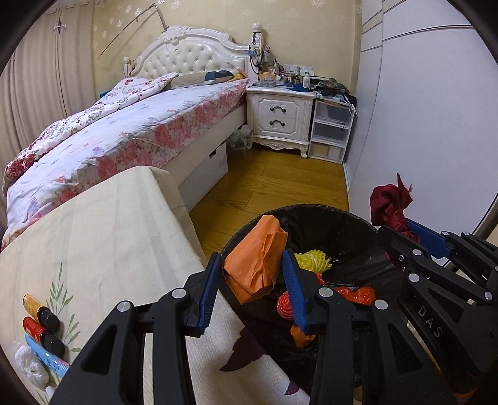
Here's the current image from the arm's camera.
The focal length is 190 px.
- What's the as-the-crow-flies distance from the floral bed at (124, 131) to the white nightstand at (280, 118) (meters)?
- Around 1.163 metres.
- What's the as-the-crow-flies distance from the cloth-covered table at (102, 237) to the crumpled orange paper bag at (255, 262) (meters)?
- Around 0.181 metres.
- In the real world, how wide is the crumpled orange paper bag at (255, 262) (meters)?
- Around 0.032 metres.
